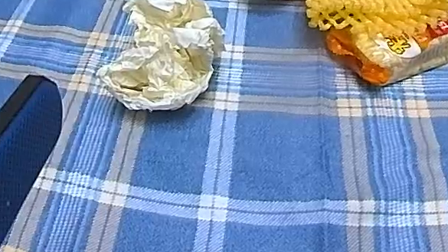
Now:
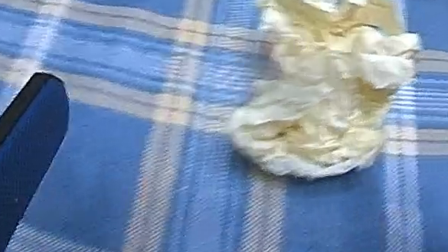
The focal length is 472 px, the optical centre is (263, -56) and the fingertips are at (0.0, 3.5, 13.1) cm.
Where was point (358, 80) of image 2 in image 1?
[175, 45]
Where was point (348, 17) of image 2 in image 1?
[179, 13]
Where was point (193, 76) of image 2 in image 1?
[95, 64]
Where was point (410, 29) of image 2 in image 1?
[247, 35]
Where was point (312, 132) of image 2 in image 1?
[153, 81]
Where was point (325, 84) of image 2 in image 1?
[153, 46]
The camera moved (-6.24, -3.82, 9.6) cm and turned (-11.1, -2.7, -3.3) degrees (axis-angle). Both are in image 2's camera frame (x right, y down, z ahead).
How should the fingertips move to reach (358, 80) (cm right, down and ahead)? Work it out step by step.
In image 1: (175, 45)
Lens distortion: small
With the camera's turn undone = (175, 45) rotated by (11.1, 2.7, 3.3) degrees = (197, -53)
Parallax in x = 197 − 358 = -161 px
Pixels from centre = 197 − 263 = -66 px
Depth = (focal length × move right − pixels from centre × move ahead) ÷ parallax = (472 × (-6.24) − (-66) × 9.6) ÷ (-161) = (-2945.28 − (-633.6)) ÷ (-161) = -2311.68 ÷ (-161) = 14.4 cm
Right of the camera ≈ 3.0 cm
Down from the camera ≈ 4.3 cm
From the fingertips = (right, down, depth) − fingertips = (3.0, 4.3, 14.4) − (0.0, 3.5, 13.1) = (3.0, 0.8, 1.3) cm
Would closing now pinch that exact spot? maybe
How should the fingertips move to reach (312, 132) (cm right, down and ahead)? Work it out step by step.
In image 1: (153, 81)
Lens distortion: significant, but it mostly cancels in the depth
With the camera's turn undone = (153, 81) rotated by (11.1, 2.7, 3.3) degrees = (175, -20)
Parallax in y = -20 − 132 = -152 px
Pixels from centre = -20 − (-56) = 36 px
Depth = (focal length × move down − pixels from centre × move ahead) ÷ parallax = (472 × (-3.82) − 36 × 9.6) ÷ (-152) = (-1803.04 − 345.6) ÷ (-152) = -2148.64 ÷ (-152) = 14.1 cm
Right of the camera ≈ 1.5 cm
Down from the camera ≈ 6.0 cm
From the fingertips = (right, down, depth) − fingertips = (1.5, 6.0, 14.1) − (0.0, 3.5, 13.1) = (1.5, 2.5, 1.0) cm
Would closing now pinch that exact spot? no
